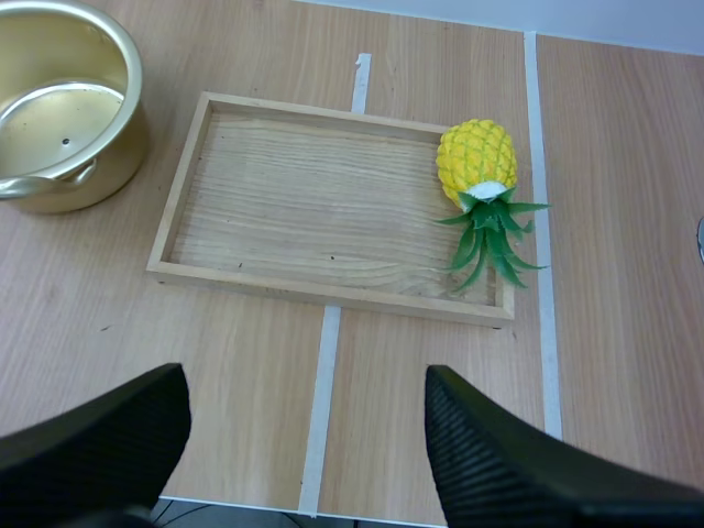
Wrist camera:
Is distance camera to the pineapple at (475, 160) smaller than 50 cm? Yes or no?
yes

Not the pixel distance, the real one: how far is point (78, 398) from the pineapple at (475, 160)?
31.8 cm

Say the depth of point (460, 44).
41.9 cm

